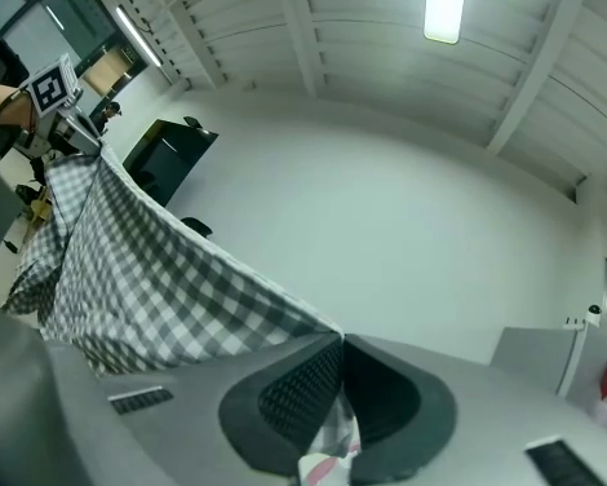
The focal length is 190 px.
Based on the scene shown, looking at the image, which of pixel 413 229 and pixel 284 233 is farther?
pixel 284 233

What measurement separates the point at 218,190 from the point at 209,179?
0.21 metres

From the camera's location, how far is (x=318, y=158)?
53.52 inches

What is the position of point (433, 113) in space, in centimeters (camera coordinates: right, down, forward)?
(103.6, -110.2, 119.2)

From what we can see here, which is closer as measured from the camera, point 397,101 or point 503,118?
point 503,118

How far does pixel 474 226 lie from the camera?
86.1 cm

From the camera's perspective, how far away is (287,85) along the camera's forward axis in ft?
6.18

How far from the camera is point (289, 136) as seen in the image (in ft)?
5.03

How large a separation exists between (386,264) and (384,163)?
2.311 ft

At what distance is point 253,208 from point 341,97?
1.34 meters

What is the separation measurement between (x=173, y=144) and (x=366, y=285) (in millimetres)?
1734

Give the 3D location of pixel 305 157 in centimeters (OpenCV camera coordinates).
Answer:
(0.0, -64.9, 139.9)

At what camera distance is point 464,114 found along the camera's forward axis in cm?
100.8

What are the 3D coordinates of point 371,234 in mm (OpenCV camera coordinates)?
(385, -48, 1055)

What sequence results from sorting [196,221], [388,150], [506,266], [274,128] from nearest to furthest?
[506,266]
[388,150]
[196,221]
[274,128]

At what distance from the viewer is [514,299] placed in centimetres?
66.0

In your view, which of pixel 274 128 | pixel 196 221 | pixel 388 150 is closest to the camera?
pixel 388 150

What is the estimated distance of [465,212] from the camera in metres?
0.91

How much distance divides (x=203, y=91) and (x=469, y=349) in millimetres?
4392

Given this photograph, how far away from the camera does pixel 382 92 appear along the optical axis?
1340 mm

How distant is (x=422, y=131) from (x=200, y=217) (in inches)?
74.40

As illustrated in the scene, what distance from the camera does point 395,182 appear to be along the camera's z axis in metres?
1.11

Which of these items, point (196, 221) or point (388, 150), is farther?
point (196, 221)
